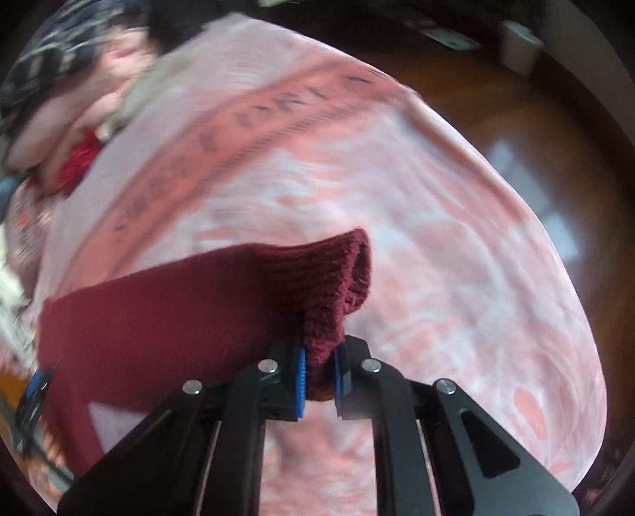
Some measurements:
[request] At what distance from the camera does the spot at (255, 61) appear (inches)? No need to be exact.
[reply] Roughly 11 in.
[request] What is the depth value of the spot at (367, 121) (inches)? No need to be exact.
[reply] Roughly 8 in.
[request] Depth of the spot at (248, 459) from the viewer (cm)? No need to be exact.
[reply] Around 4 cm.
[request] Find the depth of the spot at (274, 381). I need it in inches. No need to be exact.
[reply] Approximately 3 in.
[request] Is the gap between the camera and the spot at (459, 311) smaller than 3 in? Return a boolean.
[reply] False
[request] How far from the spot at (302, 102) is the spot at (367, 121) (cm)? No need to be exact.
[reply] Straight line: 8 cm.
